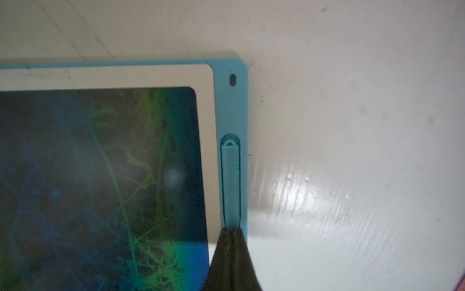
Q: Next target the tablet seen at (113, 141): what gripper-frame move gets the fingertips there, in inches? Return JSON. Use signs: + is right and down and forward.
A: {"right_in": -2.3, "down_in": -2.1, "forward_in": 0.4}
